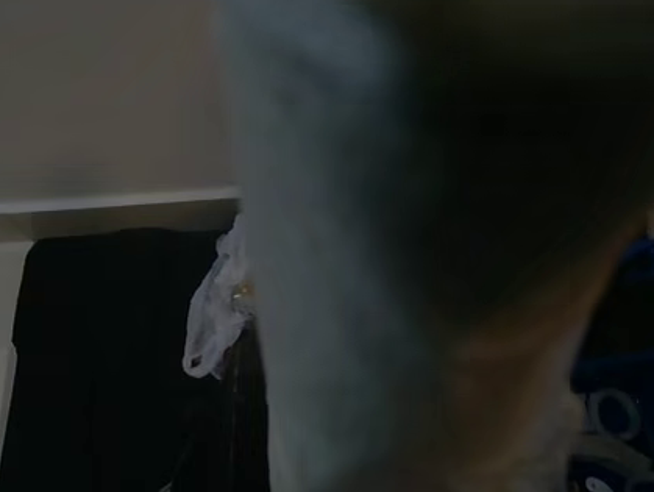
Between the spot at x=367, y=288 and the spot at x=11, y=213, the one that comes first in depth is the spot at x=367, y=288.
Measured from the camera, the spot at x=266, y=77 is 2 inches away.
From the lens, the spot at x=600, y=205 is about 2 inches away.
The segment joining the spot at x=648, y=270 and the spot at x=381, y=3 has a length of 34 inches.
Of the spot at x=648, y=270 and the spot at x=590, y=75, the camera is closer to the spot at x=590, y=75.
